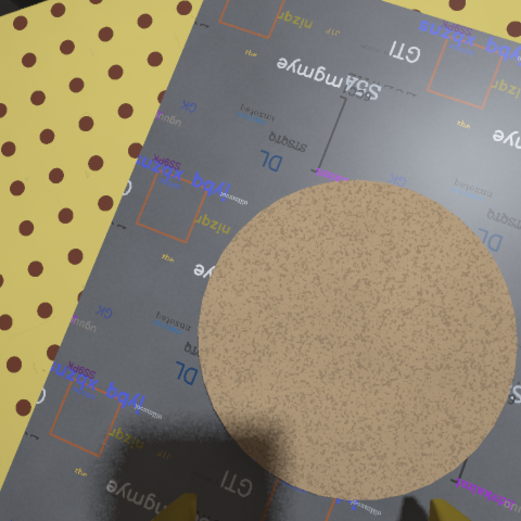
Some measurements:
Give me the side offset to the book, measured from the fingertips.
right by 0.026 m
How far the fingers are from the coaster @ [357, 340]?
about 0.043 m
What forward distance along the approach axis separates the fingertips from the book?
about 0.043 m
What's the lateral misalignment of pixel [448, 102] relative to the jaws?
right by 0.040 m
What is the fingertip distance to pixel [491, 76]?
about 0.126 m
